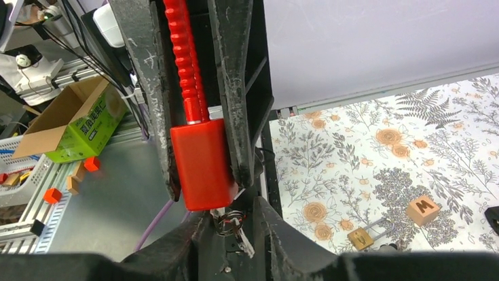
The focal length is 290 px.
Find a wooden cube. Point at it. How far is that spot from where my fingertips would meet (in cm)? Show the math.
Where the fingertips would meet: at (234, 202), depth ~ 14.9 cm
Wooden cube: at (422, 211), depth ~ 43.2 cm
Forward = object depth - fingertip depth = 43.2 - 14.9 = 28.3 cm
Right of the fingertips ~ 27.7 cm
Down from the fingertips ~ 4.8 cm
Straight-line distance = sqrt(forward**2 + right**2 + down**2) = sqrt(28.3**2 + 27.7**2 + 4.8**2) = 39.9 cm
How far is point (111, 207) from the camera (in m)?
0.634
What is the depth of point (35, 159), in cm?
102.2
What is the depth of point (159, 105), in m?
0.110
